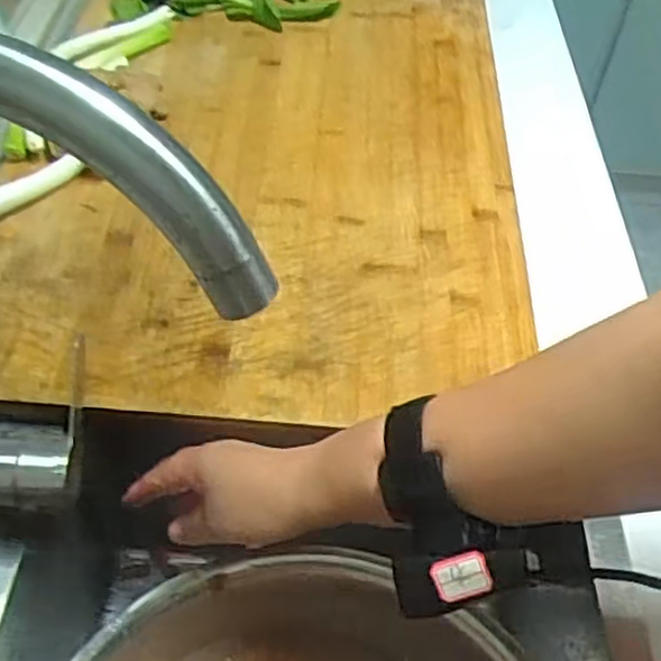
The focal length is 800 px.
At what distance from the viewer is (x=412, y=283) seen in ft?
1.978

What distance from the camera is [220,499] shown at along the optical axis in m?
0.459

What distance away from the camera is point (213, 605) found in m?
0.565

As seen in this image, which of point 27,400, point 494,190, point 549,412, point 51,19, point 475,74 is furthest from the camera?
point 51,19

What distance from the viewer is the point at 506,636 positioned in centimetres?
49.5

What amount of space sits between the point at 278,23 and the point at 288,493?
57.7 centimetres

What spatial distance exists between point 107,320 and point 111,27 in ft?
1.244

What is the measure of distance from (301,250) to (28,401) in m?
0.226

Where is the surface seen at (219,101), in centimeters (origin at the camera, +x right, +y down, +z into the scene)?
(-10.4, -21.4, 73.8)

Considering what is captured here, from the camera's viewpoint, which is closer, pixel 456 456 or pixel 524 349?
pixel 456 456

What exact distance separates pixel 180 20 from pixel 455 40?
11.49 inches

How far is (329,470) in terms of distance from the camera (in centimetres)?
43.0

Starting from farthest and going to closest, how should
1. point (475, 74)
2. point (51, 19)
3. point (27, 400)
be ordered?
1. point (51, 19)
2. point (475, 74)
3. point (27, 400)

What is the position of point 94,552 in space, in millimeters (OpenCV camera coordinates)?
(-193, 181, 659)

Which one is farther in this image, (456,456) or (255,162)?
(255,162)

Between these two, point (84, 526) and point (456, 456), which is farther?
point (84, 526)

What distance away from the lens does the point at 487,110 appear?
0.746m

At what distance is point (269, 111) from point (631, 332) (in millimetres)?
468

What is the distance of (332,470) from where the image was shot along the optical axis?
0.429 meters

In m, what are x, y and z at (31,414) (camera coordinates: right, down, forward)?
(-0.194, 0.055, 0.520)

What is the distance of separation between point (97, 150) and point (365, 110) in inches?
21.53

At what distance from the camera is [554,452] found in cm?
36.8

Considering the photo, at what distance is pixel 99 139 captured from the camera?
229 millimetres
